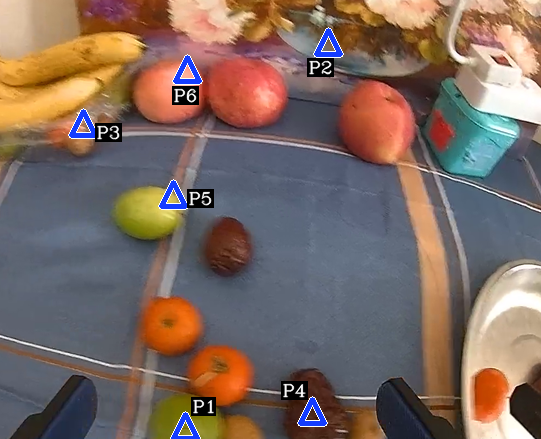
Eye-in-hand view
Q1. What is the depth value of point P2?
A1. Roughly 319 millimetres.

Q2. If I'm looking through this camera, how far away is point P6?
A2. Somewhere near 296 millimetres.

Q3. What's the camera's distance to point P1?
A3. Estimated at 132 millimetres.

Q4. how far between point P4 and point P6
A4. Approximately 301 millimetres.

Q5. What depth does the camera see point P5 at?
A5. About 236 millimetres from the camera.

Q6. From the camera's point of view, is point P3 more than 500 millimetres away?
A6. Nope.

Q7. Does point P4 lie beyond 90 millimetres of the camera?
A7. Yep.

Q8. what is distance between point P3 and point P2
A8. That's roughly 252 millimetres.

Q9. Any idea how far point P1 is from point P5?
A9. It's about 158 millimetres.

